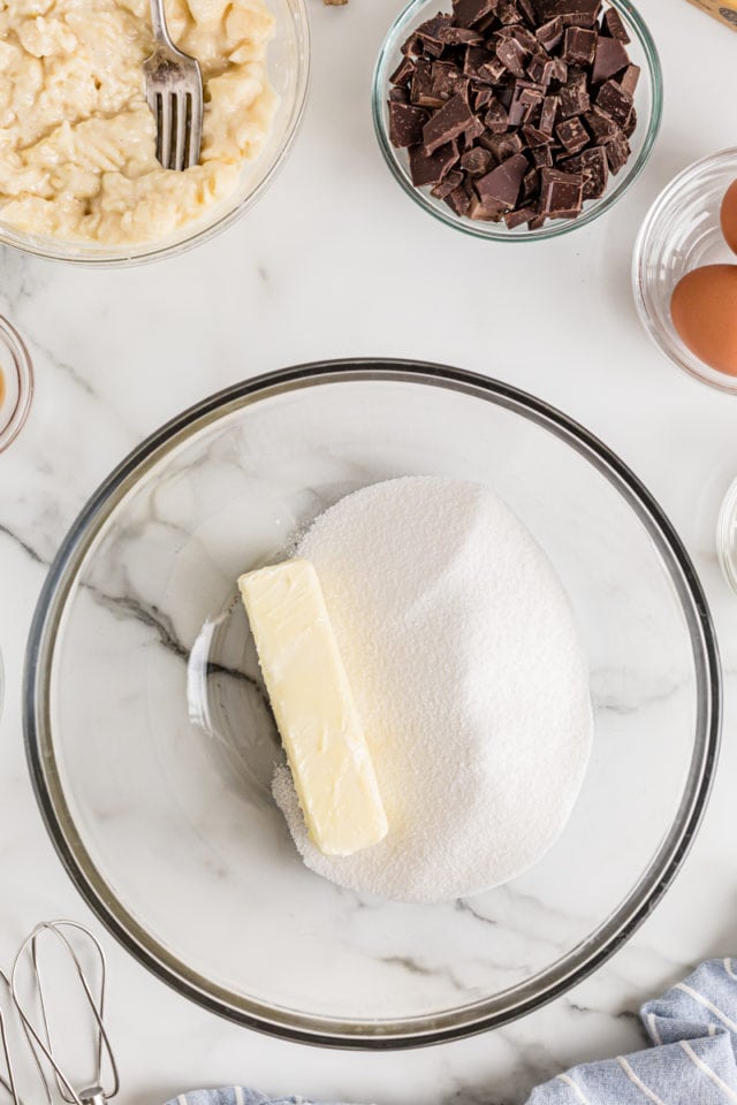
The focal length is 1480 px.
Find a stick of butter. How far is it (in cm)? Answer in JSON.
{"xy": [314, 707], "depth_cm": 57.9}
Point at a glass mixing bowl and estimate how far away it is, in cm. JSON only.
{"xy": [215, 747], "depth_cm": 61.7}
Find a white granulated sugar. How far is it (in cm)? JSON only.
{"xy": [450, 687], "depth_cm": 57.4}
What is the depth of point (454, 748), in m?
0.57
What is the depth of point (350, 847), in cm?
57.6
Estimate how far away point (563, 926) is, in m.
0.62
